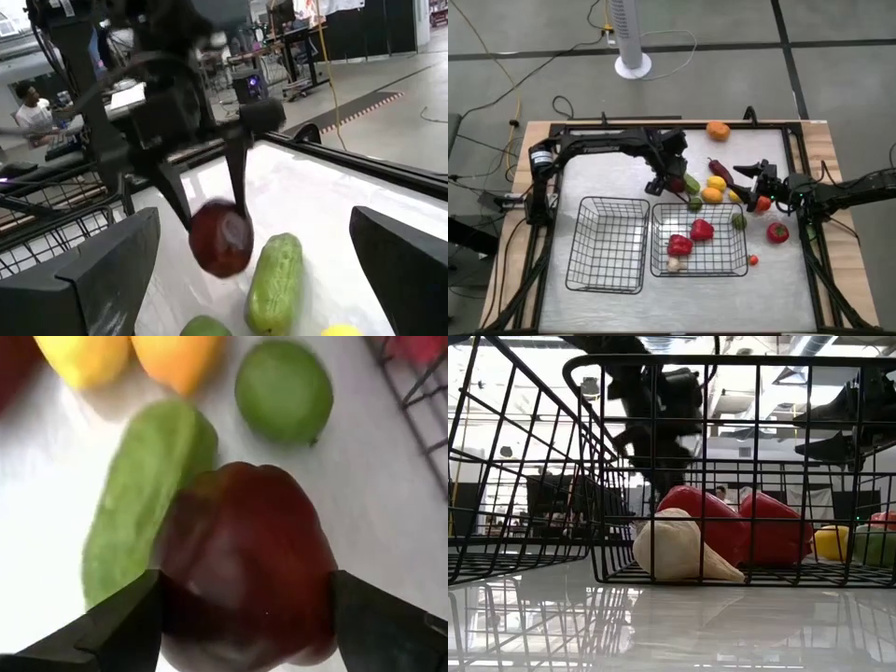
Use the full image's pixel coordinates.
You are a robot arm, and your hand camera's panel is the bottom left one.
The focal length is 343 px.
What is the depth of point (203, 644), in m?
0.096
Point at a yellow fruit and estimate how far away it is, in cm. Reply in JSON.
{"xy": [84, 355], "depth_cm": 16.6}
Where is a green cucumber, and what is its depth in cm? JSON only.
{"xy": [137, 504], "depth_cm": 15.1}
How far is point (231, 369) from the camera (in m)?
0.200
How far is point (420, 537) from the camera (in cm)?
19.0
